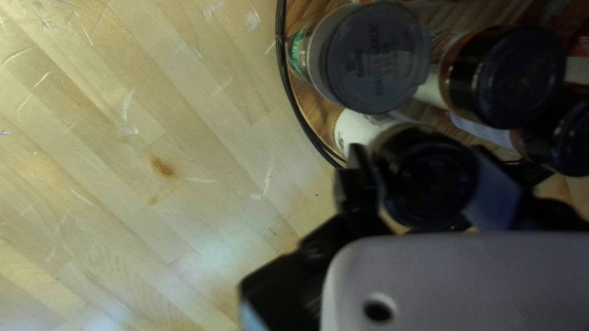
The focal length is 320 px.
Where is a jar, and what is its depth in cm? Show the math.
Pixel: (494, 83)
Edges: (478, 122), (507, 26)
Apparent size = sqrt((507 - 478)^2 + (122 - 26)^2) = 100 px
Real size: about 4.1 cm
Depth = focal length * real size / apparent size = 320 * 4.1 / 100 = 13.1 cm
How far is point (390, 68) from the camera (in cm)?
12.2
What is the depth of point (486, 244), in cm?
7.8
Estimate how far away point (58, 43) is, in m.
0.225
